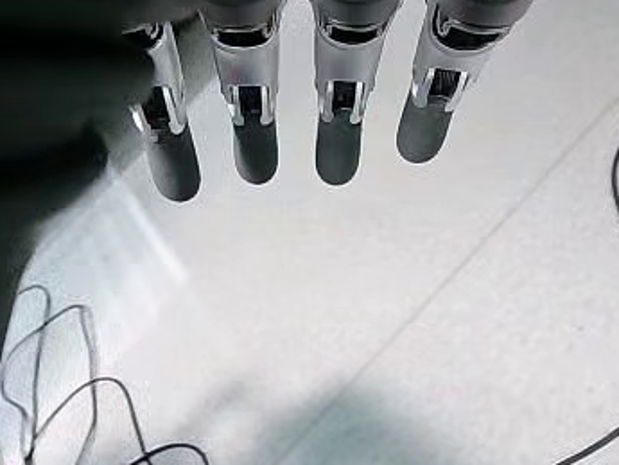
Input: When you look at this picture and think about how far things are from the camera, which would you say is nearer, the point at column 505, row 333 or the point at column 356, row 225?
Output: the point at column 505, row 333
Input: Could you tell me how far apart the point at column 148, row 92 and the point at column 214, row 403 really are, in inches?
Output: about 31.7 inches
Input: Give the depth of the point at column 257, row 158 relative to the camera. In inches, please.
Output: about 7.3 inches
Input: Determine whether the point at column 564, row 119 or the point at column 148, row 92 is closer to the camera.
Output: the point at column 148, row 92
